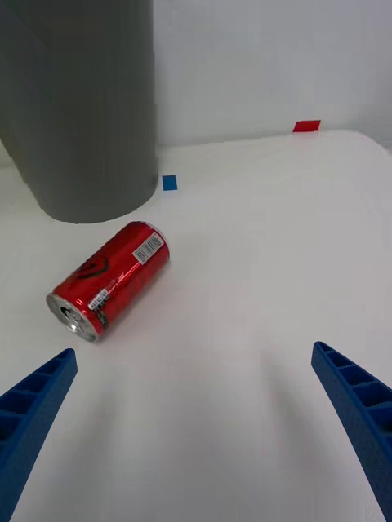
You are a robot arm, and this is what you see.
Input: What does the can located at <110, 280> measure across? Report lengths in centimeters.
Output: Just about 4.9 cm.
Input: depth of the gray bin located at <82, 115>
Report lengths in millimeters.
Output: Estimated at 278 mm.
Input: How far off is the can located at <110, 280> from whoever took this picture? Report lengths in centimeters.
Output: 24.8 cm or so.
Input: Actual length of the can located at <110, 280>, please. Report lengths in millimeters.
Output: 111 mm.
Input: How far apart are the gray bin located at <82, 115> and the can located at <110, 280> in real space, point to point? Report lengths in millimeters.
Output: I get 149 mm.
